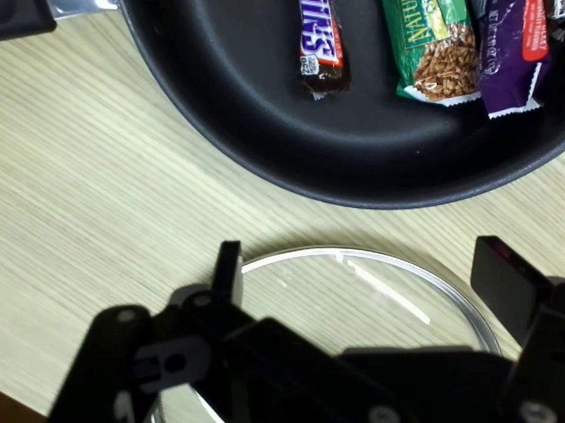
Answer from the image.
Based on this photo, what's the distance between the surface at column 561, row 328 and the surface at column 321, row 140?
Around 199 mm

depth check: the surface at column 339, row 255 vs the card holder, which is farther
I can't spot any card holder.

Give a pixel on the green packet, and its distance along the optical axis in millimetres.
column 428, row 52, 240 mm

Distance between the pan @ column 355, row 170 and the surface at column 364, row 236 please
Around 57 mm

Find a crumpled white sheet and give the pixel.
I can't tell, because I don't see any crumpled white sheet.

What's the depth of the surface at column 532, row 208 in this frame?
Around 298 mm

